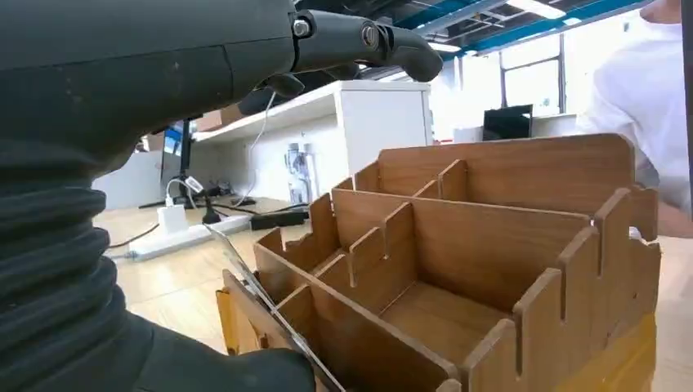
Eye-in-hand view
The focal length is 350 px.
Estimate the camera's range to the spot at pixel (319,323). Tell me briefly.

0.162 meters.

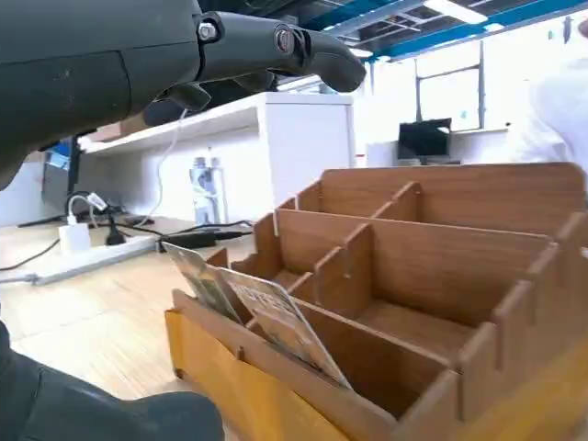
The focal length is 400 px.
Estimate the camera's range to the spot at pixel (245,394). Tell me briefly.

0.199 meters.

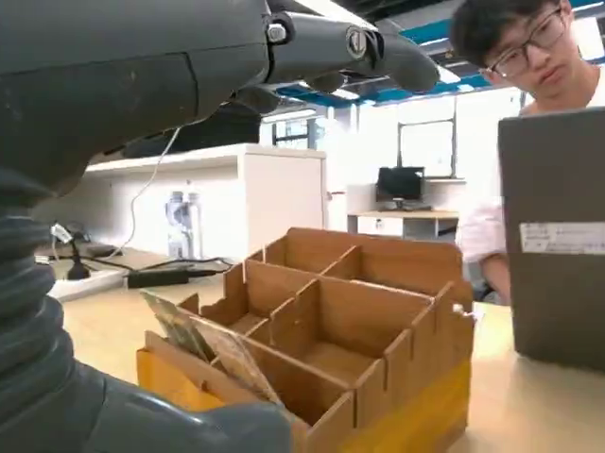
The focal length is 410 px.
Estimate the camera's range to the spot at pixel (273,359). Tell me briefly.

0.240 meters.

